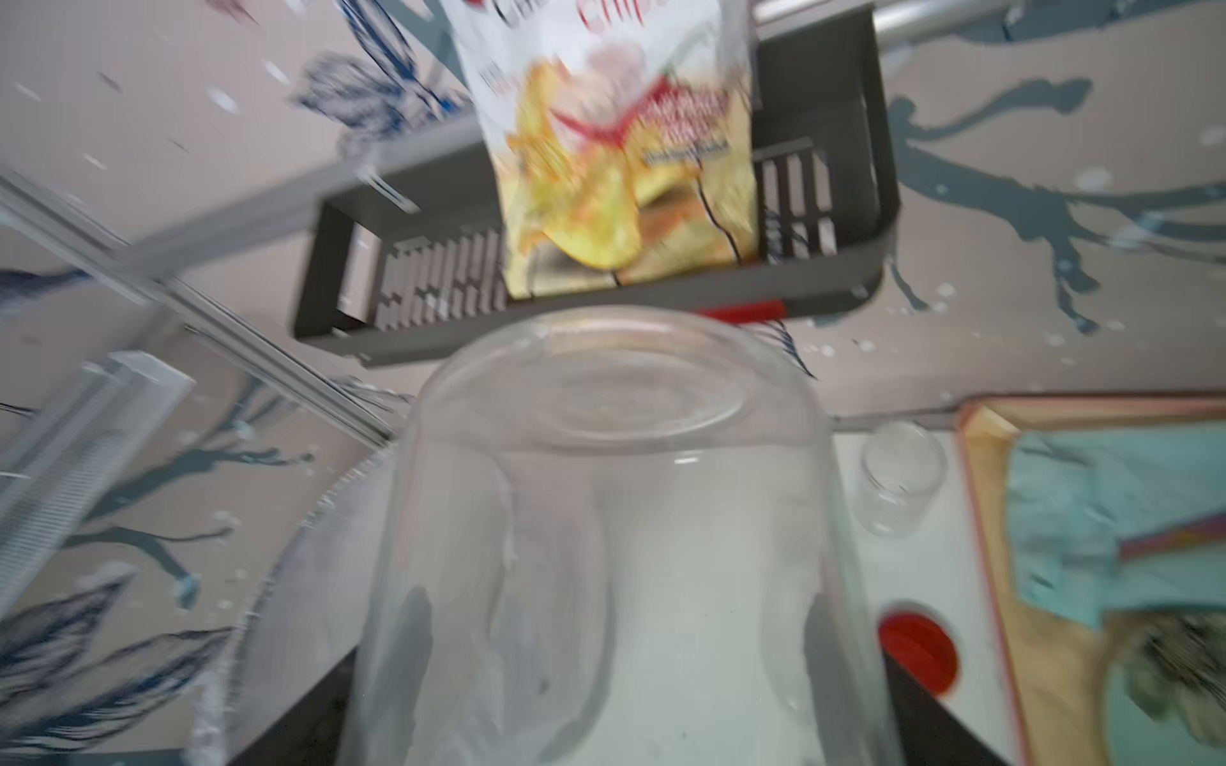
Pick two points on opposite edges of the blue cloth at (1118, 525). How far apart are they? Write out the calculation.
Actual span ≈ 14.9 cm
Endpoints: (1113, 429), (1123, 609)
Span in pixels = sqrt((1123 - 1113)^2 + (609 - 429)^2) = 180 px
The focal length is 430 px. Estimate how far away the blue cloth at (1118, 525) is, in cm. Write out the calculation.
Depth = focal length * actual span / span in pixels = 430 * 14.9 / 180 = 35.6 cm
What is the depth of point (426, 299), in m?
0.362
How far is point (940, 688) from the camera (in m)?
0.362
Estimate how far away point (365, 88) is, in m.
0.348
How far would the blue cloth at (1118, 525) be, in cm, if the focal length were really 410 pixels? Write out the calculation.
Depth = focal length * actual span / span in pixels = 410 * 14.9 / 180 = 33.9 cm
